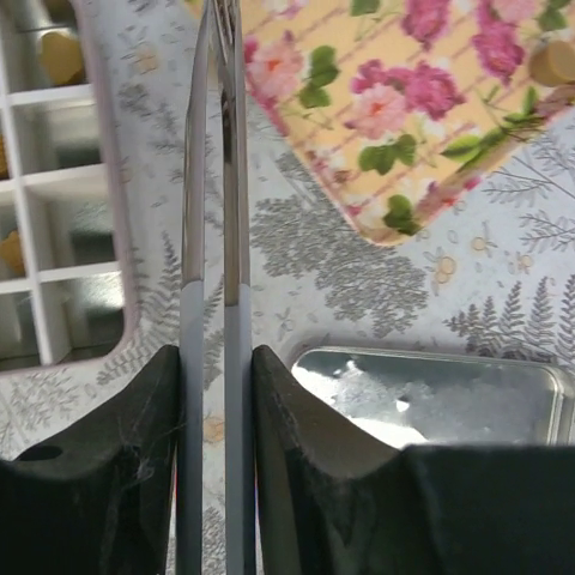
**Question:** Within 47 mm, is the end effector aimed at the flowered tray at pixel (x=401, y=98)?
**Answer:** No.

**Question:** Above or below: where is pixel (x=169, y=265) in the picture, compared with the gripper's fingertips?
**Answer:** Above.

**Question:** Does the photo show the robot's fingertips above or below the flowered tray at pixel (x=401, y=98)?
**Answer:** Below.

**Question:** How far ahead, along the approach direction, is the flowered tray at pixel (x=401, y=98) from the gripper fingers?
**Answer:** 7.9 in.

